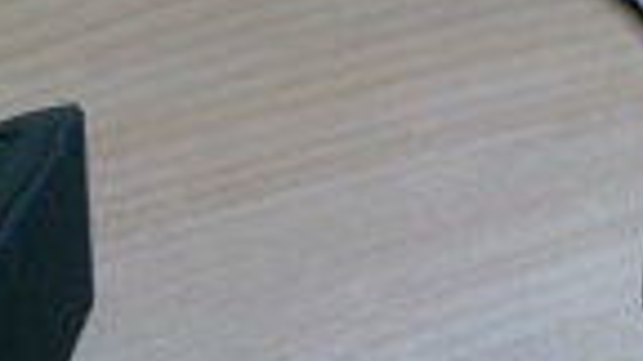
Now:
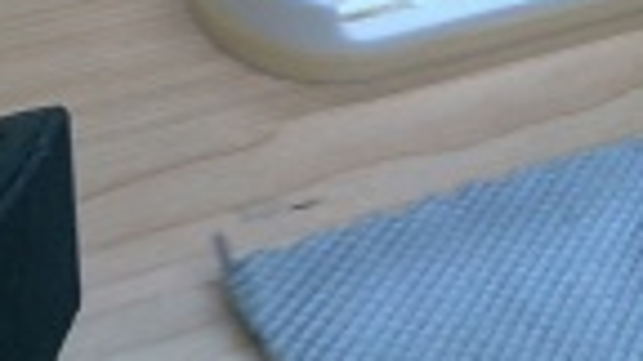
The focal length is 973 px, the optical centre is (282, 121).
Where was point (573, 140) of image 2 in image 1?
out of view
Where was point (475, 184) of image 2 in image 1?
out of view
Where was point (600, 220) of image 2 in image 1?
out of view
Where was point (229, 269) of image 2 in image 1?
out of view
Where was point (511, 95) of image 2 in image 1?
out of view
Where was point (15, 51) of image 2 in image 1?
out of view
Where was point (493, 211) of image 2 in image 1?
out of view
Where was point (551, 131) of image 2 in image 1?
out of view
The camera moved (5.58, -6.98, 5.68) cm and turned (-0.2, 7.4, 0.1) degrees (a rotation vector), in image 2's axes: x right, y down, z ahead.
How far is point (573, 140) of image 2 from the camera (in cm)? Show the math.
Match in image 1: out of view, so can't triangulate
Depth by eye ≈ 23.4 cm
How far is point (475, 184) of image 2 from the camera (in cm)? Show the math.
Match in image 1: out of view, so can't triangulate
Depth by eye ≈ 21.6 cm
